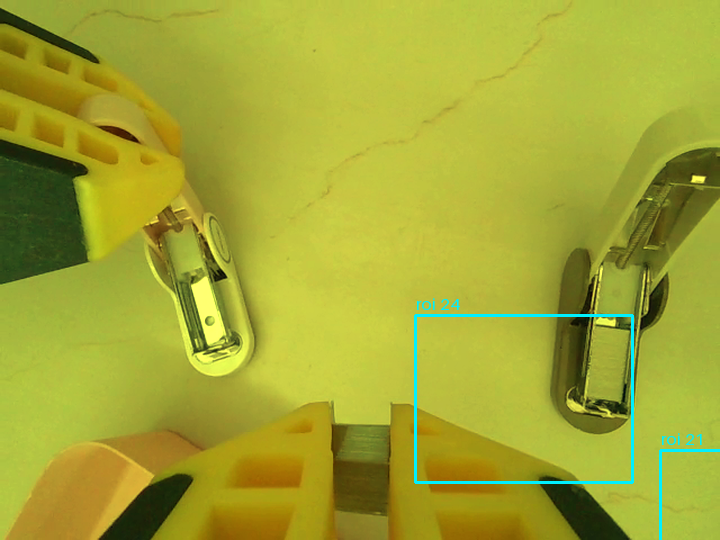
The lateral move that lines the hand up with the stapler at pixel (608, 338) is eighty-four millimetres right.
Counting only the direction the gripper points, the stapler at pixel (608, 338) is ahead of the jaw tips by fifty-seven millimetres.
